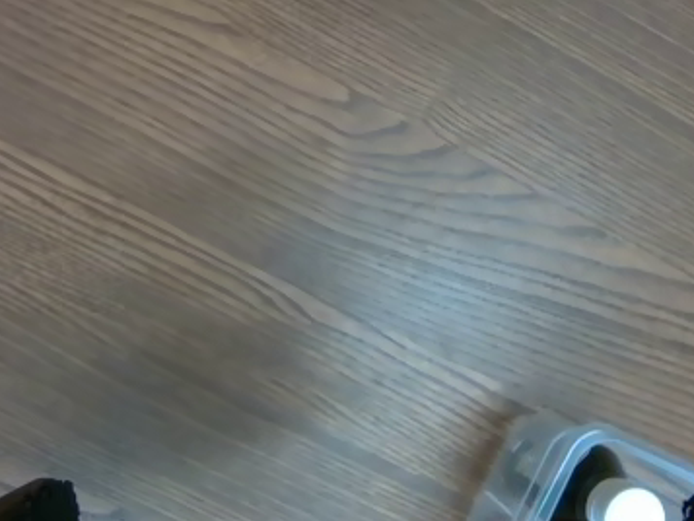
The z-distance from the camera to the point at (191, 387) is 37.2 cm.
The z-distance from the camera to the point at (473, 385) is 38.7 cm.
The z-distance from the camera to the point at (541, 261) is 39.5 cm.
The z-distance from the camera to the point at (216, 67) is 38.3 cm.
The z-distance from the camera to the point at (277, 224) is 38.1 cm.
The z-distance from the camera to the point at (621, 292) is 39.9 cm.
